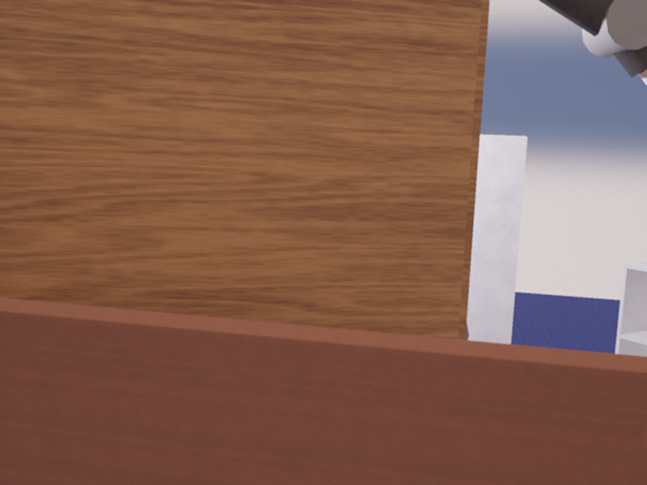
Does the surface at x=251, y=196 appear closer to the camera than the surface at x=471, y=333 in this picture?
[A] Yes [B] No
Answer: A
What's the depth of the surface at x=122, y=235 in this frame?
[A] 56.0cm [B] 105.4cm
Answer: A
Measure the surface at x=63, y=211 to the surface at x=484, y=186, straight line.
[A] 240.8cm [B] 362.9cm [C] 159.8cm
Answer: C
